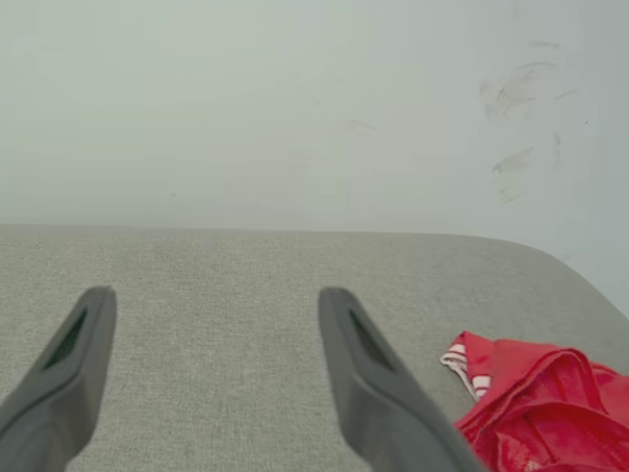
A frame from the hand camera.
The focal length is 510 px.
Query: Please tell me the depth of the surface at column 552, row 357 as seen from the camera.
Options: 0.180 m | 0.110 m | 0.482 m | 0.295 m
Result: 0.295 m
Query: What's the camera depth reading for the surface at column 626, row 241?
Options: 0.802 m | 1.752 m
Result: 0.802 m
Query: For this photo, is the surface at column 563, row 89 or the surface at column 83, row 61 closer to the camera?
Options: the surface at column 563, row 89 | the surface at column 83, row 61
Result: the surface at column 83, row 61
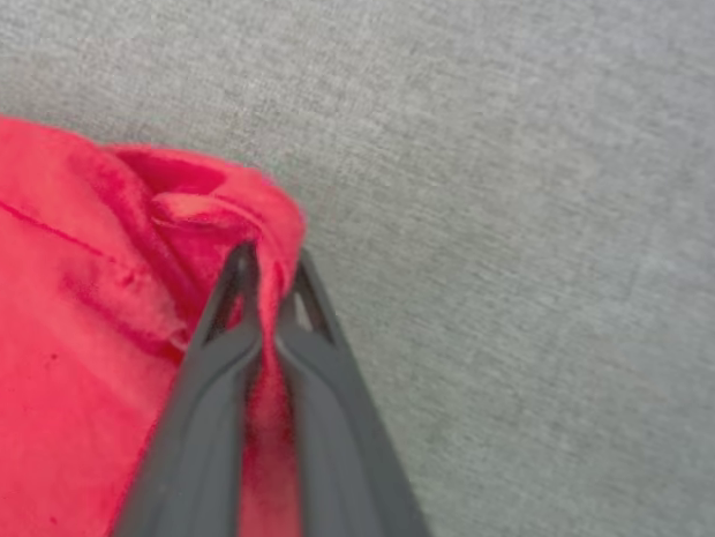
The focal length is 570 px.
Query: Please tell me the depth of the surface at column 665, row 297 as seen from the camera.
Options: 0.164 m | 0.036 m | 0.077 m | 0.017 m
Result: 0.164 m
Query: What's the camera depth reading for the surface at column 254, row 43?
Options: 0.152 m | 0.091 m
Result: 0.152 m
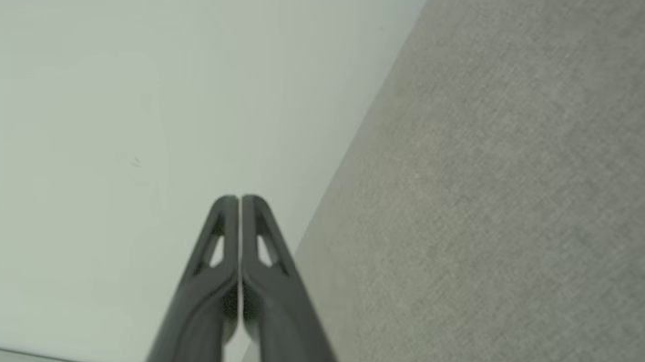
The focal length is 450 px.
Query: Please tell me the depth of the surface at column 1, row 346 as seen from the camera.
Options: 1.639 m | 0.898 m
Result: 0.898 m
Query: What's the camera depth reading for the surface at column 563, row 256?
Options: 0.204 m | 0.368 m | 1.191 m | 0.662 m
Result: 0.204 m
